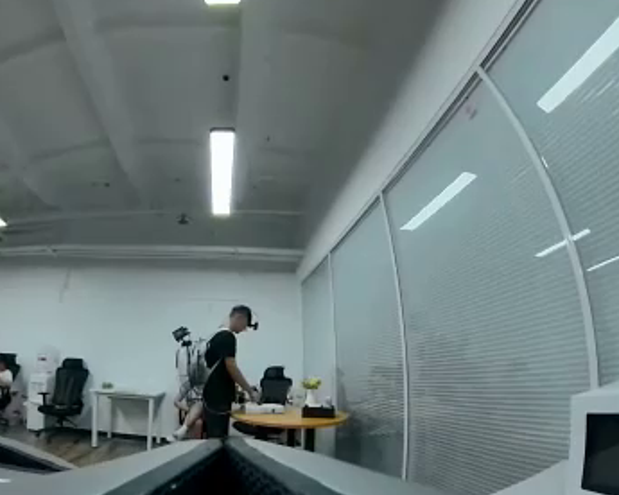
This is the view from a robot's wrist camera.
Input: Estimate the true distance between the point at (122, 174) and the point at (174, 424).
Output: 3.415 meters
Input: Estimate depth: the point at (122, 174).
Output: 3.098 meters
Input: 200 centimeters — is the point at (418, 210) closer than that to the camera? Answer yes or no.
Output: yes
